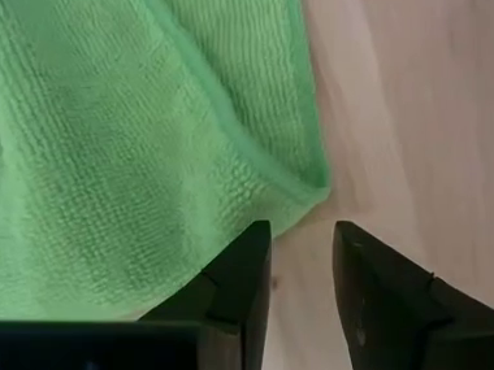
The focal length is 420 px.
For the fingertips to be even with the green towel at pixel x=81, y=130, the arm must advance 0.02 m.
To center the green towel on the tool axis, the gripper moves 0.06 m to the left and 0.02 m up.
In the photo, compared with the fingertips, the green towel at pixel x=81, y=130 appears higher.
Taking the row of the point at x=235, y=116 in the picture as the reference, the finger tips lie below it.
